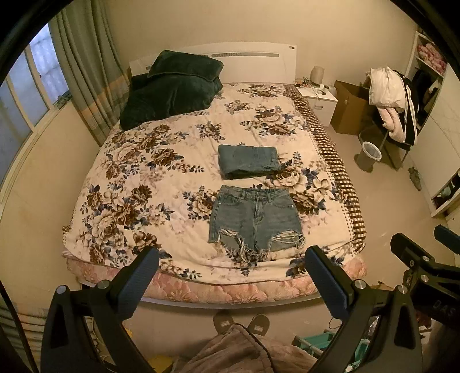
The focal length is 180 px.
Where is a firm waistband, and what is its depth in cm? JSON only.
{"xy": [245, 193], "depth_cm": 84.7}
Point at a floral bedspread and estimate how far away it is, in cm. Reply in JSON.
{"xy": [154, 180], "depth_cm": 92.5}
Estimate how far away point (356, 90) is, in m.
1.63
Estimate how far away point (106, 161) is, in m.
1.03
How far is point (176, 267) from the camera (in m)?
0.69
